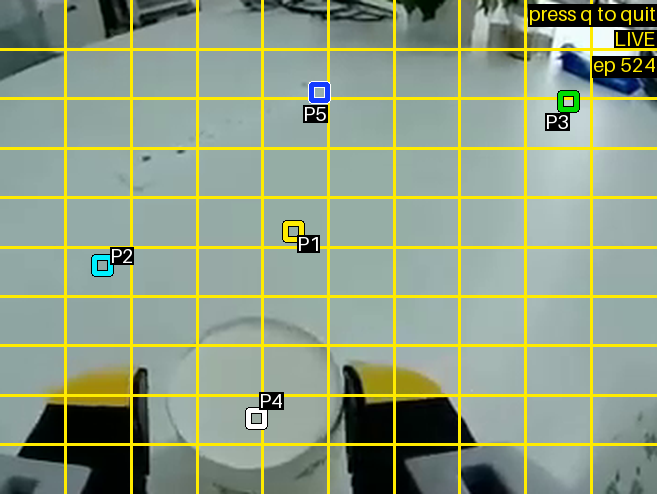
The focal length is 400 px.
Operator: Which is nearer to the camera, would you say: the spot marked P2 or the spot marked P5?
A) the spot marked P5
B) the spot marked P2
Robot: B
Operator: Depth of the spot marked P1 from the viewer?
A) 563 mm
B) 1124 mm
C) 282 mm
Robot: C
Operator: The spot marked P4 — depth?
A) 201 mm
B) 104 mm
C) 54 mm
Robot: B
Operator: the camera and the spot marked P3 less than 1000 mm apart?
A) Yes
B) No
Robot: A
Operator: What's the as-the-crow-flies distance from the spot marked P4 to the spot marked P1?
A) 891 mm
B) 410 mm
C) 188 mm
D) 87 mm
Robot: C
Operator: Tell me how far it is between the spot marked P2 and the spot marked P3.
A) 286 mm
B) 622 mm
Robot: B
